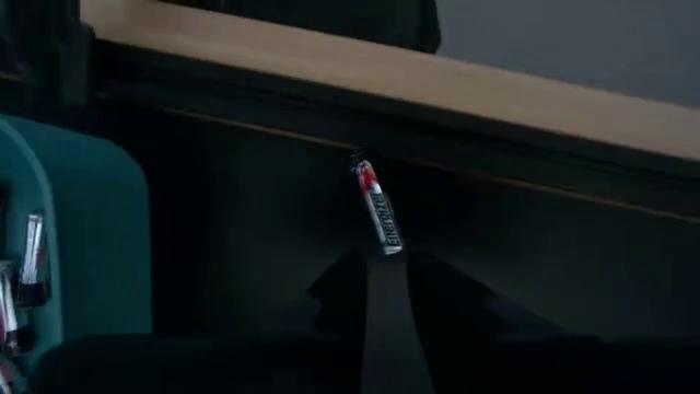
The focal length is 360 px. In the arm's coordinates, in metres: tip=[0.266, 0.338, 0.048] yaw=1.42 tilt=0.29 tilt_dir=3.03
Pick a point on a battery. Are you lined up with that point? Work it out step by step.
Battery: pixel (373, 193)
Spot straight below the gripper: (379, 242)
Gap right in the picture ≈ -0.002 m
Gap up in the picture ≈ 0.020 m
Picture right, in the arm's axes = (cos(yaw), sin(yaw)) = (cos(1.42), sin(1.42)) = (0.150, 0.989)
Picture up, in the arm's axes = (-sin(yaw), cos(yaw)) = (-0.989, 0.150)
Move = gap right × picture right + gap up × picture up = -0.002 × (0.150, 0.989) + 0.020 × (-0.989, 0.150) = (-0.020, 0.001) m
Target = tip + move = (0.266, 0.338) + (-0.020, 0.001) = (0.246, 0.339) m
Distance to move = √((-0.020)² + 0.001²) = 0.02002 m
Lined up (within 0.02 m)? 0.02002 ≥ 0.02, so no
